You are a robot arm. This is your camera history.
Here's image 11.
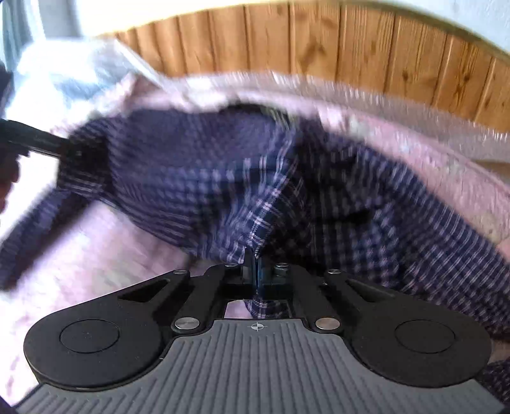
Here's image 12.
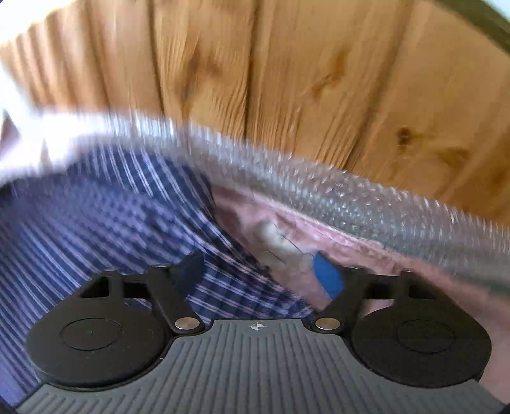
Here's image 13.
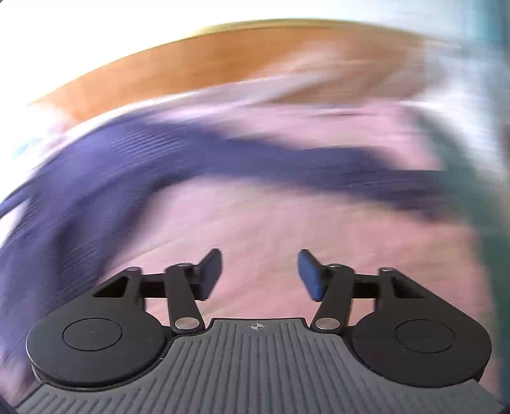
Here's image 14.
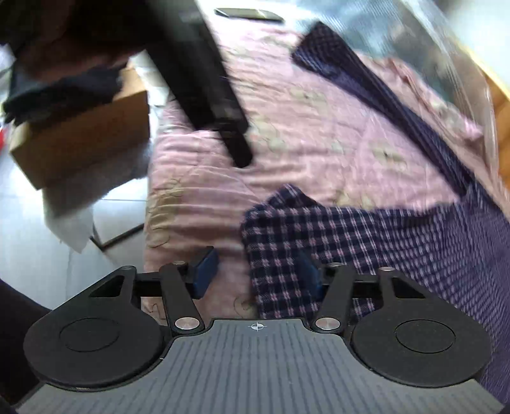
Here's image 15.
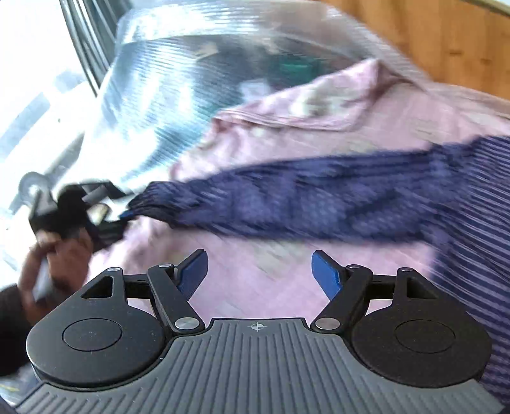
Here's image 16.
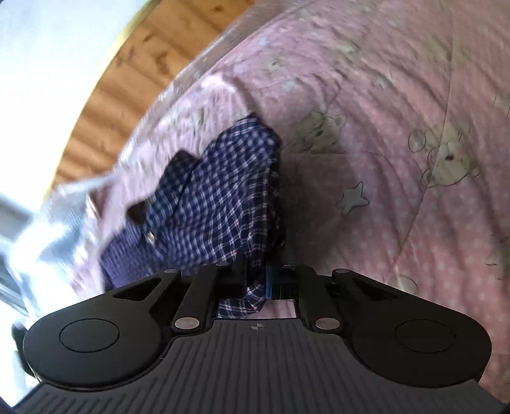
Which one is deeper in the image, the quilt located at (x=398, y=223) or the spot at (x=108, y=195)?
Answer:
spot at (x=108, y=195)
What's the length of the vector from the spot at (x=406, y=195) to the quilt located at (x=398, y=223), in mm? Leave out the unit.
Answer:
19
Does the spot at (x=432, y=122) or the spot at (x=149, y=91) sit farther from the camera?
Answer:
spot at (x=149, y=91)
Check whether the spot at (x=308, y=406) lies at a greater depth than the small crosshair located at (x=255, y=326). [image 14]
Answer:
No.
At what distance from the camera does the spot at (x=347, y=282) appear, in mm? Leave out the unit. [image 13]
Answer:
85
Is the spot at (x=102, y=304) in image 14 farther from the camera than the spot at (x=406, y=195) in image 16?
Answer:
No.
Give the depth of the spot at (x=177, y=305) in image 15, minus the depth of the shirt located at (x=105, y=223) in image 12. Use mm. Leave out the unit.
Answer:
-149
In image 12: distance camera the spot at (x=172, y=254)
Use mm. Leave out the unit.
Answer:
206
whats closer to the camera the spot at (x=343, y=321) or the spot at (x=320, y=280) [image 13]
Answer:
spot at (x=343, y=321)
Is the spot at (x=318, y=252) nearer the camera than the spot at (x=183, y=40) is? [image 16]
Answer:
Yes.
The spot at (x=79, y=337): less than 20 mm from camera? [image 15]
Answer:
No.
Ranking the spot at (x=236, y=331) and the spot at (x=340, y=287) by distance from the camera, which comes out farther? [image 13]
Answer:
spot at (x=340, y=287)
